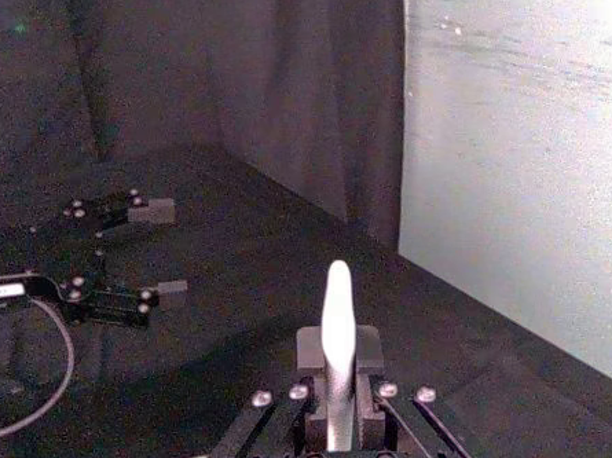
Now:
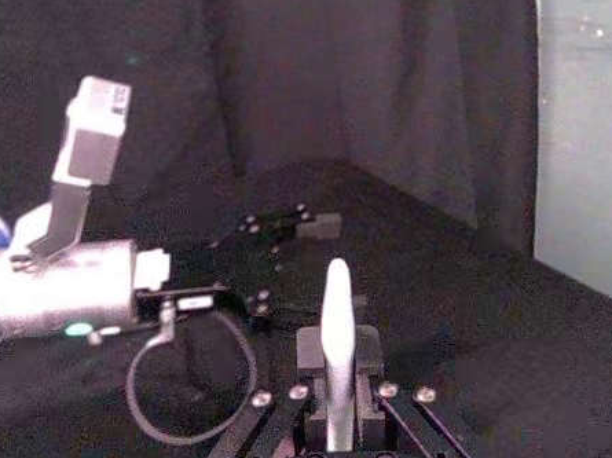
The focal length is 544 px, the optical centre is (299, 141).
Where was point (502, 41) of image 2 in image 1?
[372, 35]
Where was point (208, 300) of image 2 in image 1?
[19, 288]
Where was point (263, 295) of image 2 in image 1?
[78, 280]
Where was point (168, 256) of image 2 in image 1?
out of view
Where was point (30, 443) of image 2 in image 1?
out of view
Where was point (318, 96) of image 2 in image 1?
[190, 83]
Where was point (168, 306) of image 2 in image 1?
out of view
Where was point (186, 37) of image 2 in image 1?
[43, 14]
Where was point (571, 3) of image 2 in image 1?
[435, 2]
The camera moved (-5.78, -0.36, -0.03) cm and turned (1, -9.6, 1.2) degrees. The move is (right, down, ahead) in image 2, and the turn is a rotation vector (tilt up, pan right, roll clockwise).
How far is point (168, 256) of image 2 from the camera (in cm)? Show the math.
In image 1: out of view, so can't triangulate
Estimated depth ≈ 37.9 cm
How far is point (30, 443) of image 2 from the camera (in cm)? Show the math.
In image 1: out of view, so can't triangulate
Estimated depth ≈ 39.2 cm
